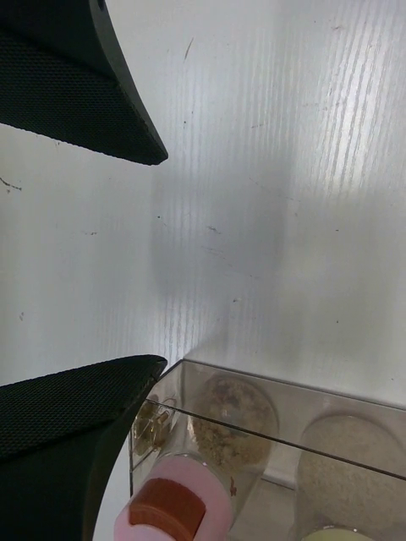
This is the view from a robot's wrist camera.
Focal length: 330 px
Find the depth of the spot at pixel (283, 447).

roughly 22.7 cm

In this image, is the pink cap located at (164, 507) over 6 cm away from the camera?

yes

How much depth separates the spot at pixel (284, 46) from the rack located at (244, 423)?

roughly 4.0 cm

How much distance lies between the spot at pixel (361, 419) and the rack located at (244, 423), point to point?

roughly 7.4 cm

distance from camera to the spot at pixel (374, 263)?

roughly 18.7 cm

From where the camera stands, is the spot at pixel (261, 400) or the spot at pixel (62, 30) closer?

the spot at pixel (62, 30)

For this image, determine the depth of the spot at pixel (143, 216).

roughly 24.2 cm

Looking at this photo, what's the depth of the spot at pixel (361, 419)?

roughly 20.3 cm

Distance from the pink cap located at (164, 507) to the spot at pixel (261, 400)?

roughly 10.6 cm

